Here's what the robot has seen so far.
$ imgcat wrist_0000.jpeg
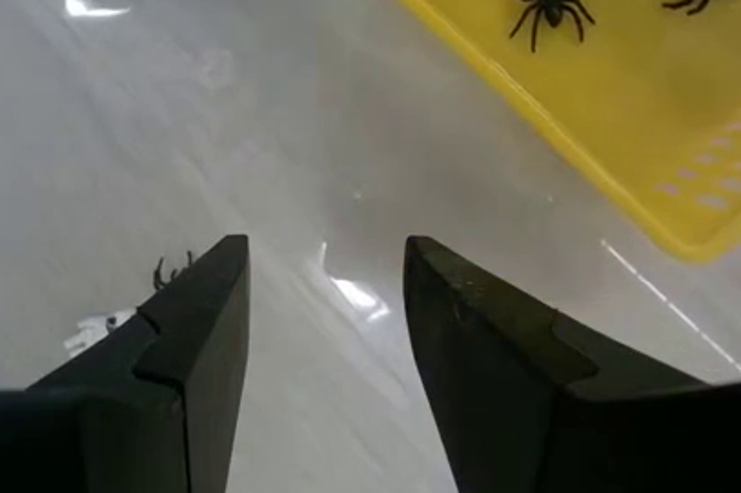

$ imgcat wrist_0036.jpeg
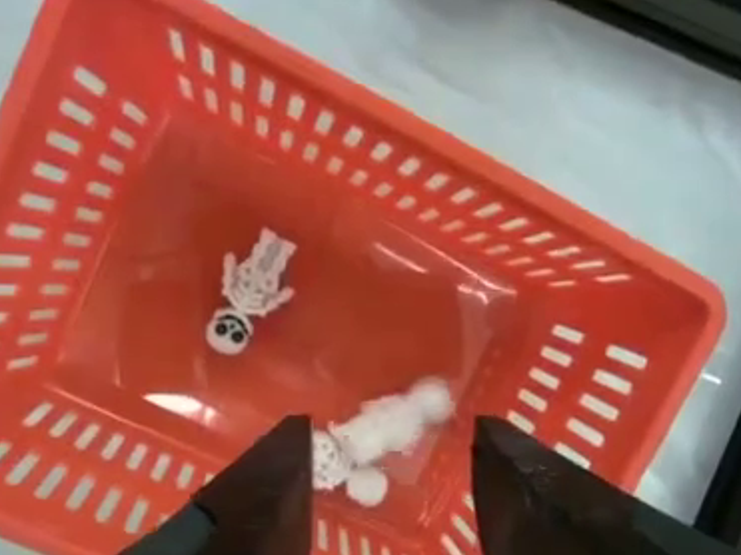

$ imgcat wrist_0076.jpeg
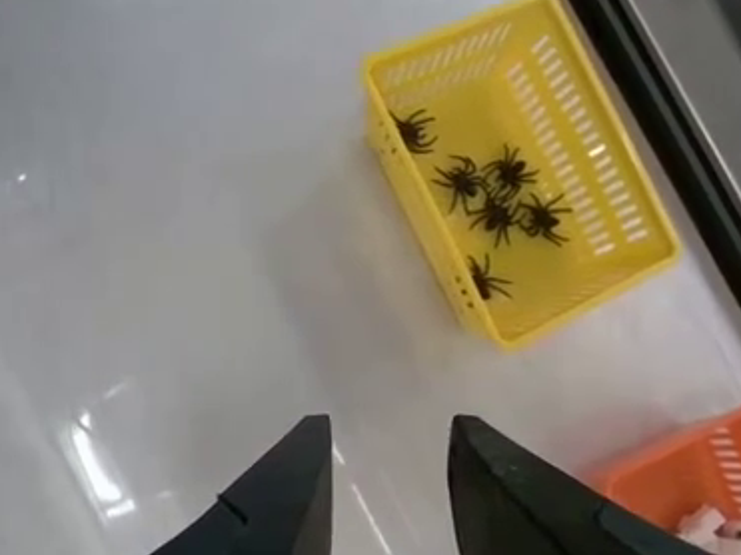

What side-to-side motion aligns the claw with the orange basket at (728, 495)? right 208 mm
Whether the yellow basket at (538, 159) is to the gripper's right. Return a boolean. true
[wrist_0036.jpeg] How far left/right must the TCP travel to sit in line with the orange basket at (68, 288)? left 82 mm
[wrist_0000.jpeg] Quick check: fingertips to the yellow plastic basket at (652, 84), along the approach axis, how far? 105 mm
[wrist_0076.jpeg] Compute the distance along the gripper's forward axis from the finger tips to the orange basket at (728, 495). 219 mm
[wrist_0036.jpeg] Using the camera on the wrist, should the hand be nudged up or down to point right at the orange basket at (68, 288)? up
